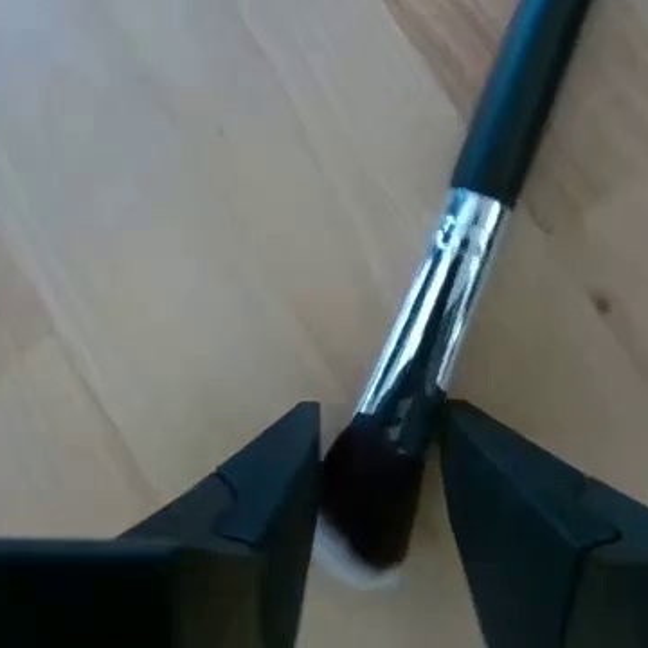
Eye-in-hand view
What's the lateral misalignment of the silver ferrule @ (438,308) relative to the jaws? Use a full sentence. The side offset from the fingertips to the silver ferrule @ (438,308) works out to 0.9 cm right.
